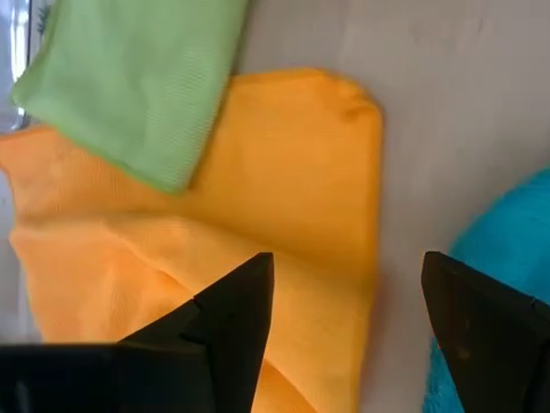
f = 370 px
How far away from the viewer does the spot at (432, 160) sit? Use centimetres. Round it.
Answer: 15 cm
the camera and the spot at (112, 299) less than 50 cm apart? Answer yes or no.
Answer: yes
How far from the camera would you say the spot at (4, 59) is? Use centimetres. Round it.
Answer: 30 cm
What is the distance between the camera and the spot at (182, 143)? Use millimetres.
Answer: 219 mm
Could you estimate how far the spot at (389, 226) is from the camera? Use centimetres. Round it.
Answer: 17 cm
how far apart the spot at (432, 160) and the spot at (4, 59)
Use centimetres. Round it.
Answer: 32 cm
